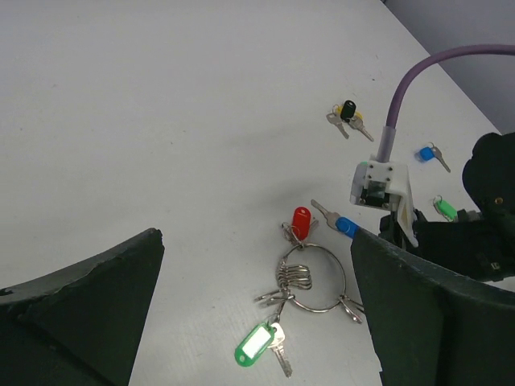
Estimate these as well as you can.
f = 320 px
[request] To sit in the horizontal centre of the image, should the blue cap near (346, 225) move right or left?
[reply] Left.
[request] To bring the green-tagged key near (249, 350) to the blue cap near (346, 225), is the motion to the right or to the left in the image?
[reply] Right.
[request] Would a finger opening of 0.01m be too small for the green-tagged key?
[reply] Yes.
